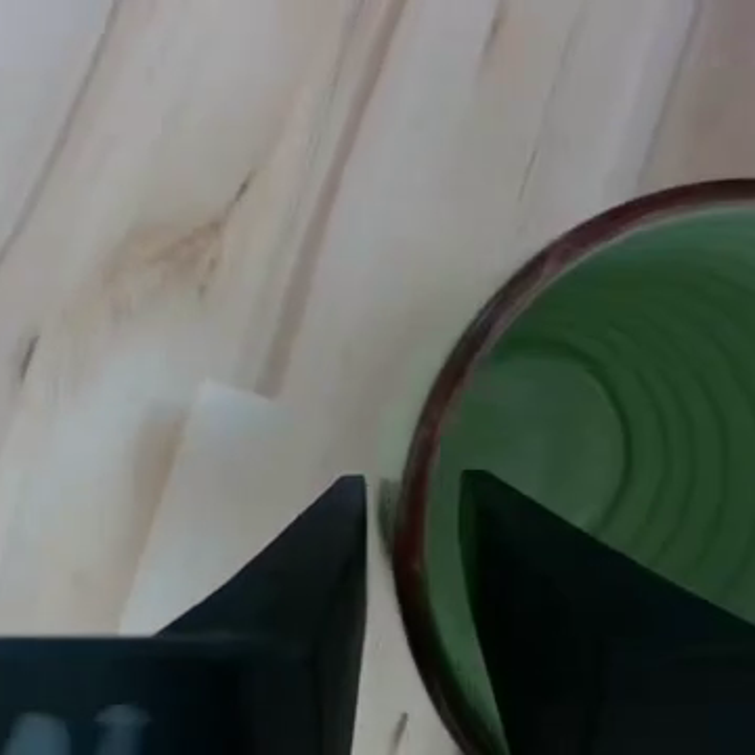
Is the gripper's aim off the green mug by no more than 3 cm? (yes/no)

no

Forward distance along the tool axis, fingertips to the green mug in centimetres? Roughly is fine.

Approx. 3 cm.

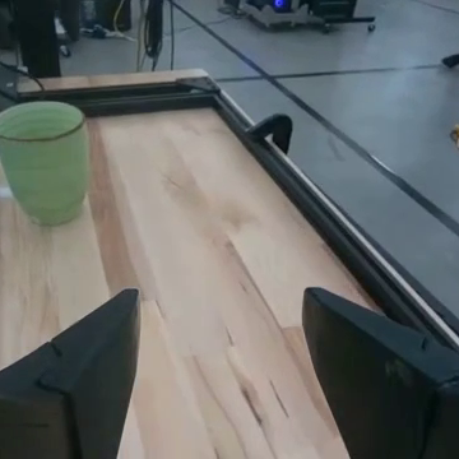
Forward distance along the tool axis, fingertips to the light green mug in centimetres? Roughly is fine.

Approx. 27 cm.

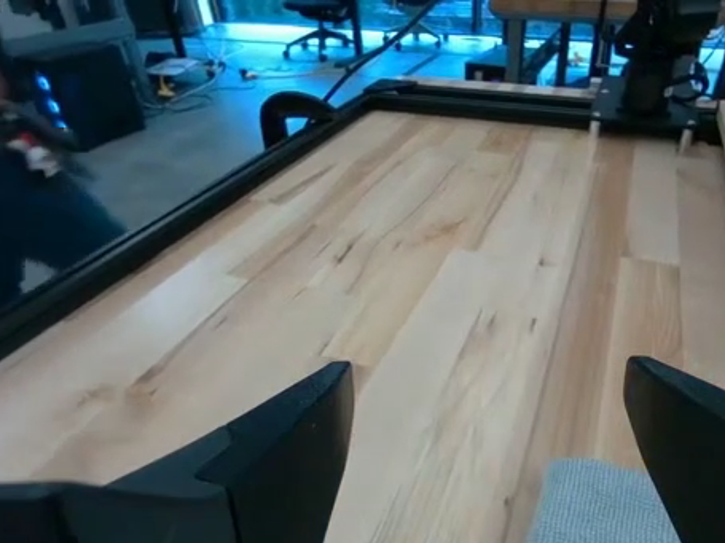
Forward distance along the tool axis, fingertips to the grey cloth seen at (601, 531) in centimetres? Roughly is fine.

Approx. 6 cm.

